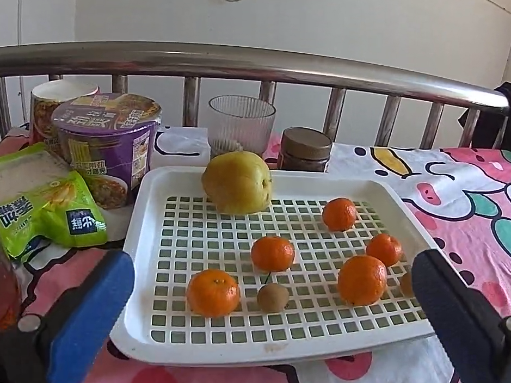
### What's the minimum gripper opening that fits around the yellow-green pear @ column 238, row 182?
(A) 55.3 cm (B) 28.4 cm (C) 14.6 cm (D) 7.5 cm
D

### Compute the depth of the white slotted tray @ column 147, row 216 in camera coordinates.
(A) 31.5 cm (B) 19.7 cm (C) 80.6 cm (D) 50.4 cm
A

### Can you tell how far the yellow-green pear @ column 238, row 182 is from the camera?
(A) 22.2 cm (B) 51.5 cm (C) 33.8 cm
C

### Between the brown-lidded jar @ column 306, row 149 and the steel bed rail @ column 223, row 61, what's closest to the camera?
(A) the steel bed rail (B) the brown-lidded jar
B

